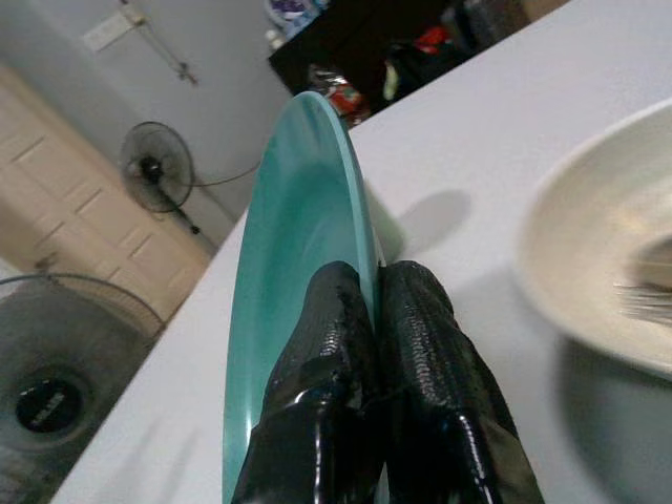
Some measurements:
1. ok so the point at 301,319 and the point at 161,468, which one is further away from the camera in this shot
That would be the point at 161,468.
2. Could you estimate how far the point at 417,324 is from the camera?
I'd estimate 6.9 cm.
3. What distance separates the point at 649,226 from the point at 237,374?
I get 22.0 cm.
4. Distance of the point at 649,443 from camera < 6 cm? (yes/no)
no
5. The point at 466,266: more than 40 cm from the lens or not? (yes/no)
no
